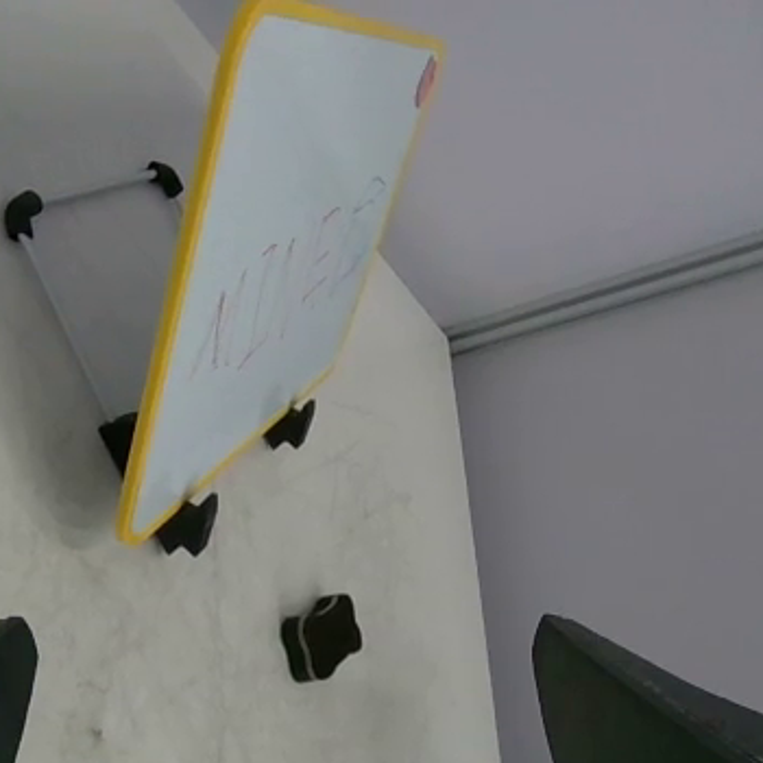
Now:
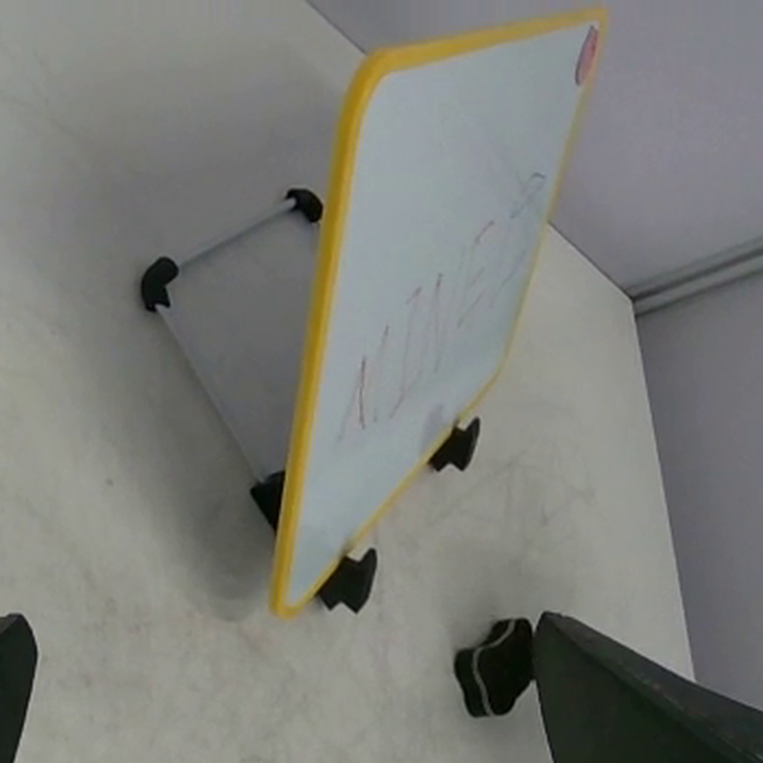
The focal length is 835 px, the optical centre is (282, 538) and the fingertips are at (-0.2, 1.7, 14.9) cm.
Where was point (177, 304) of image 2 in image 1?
[40, 238]
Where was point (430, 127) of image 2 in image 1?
[297, 84]
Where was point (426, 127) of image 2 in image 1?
[294, 82]
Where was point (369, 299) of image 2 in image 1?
[233, 233]
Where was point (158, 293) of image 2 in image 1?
[22, 223]
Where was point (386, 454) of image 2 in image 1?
[232, 407]
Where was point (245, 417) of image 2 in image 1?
[98, 360]
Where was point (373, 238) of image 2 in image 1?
[243, 171]
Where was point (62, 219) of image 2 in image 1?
out of view
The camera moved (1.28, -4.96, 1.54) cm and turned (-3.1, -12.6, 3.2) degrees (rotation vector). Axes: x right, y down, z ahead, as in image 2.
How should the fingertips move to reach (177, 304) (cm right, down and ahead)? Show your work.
In image 1: (40, 238)
Lens distortion: small
Corrected for the turn = (40, 238) rotated by (3.1, 12.6, -3.2) degrees = (210, 208)
Parallax in y = 208 - 304 = -96 px
Pixels from centre = 208 - 538 = -330 px
Depth = (focal length * move down - pixels from centre * move ahead) / parallax = (835 * (-4.96) - (-330) * 1.54) / (-96) = (-4141.6 - (-508.2)) / (-96) = -3633.4 / (-96) = 37.8 cm
Right of the camera = (x - centre x) * depth / focal length = (177 - 282) * 37.8 / 835 = -4.8 cm
Down from the camera = (y - centre y) * depth / focal length = (304 - 538) * 37.8 / 835 = -10.6 cm
Offset = (right, down, depth) - fingertips = (-4.8, -10.6, 37.8) - (-0.2, 1.7, 14.9) = (-4.6, -12.3, 22.9) cm
Between the fingers? no
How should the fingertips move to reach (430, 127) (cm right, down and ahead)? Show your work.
In image 1: (297, 84)
Lens distortion: small
Corrected for the turn = (297, 84) rotated by (3.1, 12.6, -3.2) degrees = (459, 5)
Parallax in y = 5 - 127 = -122 px
Pixels from centre = 5 - 538 = -533 px
Depth = (focal length * move down - pixels from centre * move ahead) / parallax = (835 * (-4.96) - (-533) * 1.54) / (-122) = (-4141.6 - (-820.82)) / (-122) = -3320.78 / (-122) = 27.2 cm
Right of the camera: about 4.9 cm
Down from the camera: about -13.6 cm
Offset = (right, down, depth) - fingertips = (4.9, -13.6, 27.2) - (-0.2, 1.7, 14.9) = (5.1, -15.3, 12.3) cm
Between the fingers? no
